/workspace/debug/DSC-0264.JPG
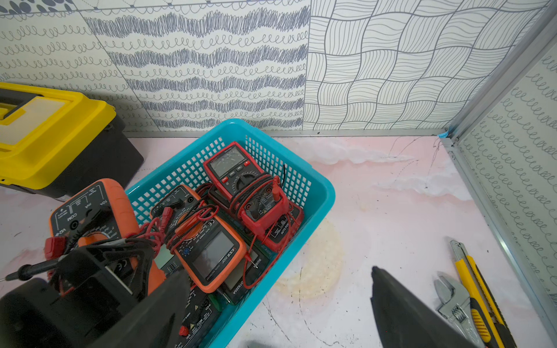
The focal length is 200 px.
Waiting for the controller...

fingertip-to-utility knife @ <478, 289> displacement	right by 30.5 centimeters, down by 19.4 centimeters and forward by 12.7 centimeters
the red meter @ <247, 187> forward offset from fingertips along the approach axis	20.2 centimeters
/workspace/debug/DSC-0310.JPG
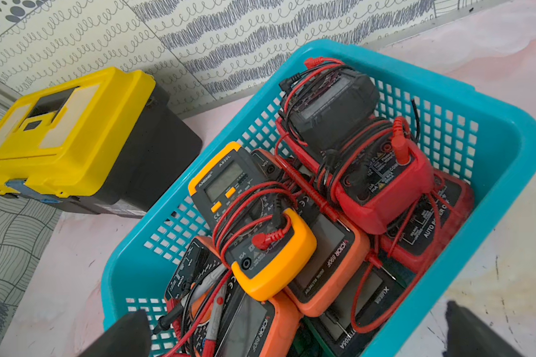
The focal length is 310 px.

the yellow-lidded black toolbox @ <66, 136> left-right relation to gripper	left
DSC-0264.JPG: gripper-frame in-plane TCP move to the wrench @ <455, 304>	right by 26.5 centimeters and down by 20.8 centimeters
